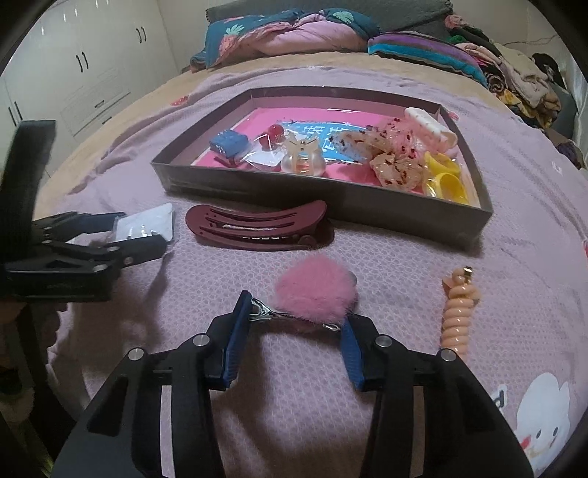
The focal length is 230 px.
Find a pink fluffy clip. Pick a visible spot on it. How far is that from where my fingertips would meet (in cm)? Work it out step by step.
Where the fingertips would meet: pixel (293, 304), depth: about 12.9 cm
Pink fluffy clip: pixel (317, 291), depth: about 10.4 cm
Forward = object depth - fingertip depth = 10.4 - 12.9 = -2.5 cm
Right of the fingertips: about 1.1 cm
Down from the fingertips: about -1.3 cm
Total distance = sqrt(forward^2 + right^2 + down^2) = sqrt((-2.5)^2 + 1.1^2 + (-1.3)^2) = 3.0 cm
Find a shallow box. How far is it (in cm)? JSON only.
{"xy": [450, 223], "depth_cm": 12.3}
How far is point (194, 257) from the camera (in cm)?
15.8
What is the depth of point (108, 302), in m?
0.14
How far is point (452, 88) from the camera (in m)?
0.42
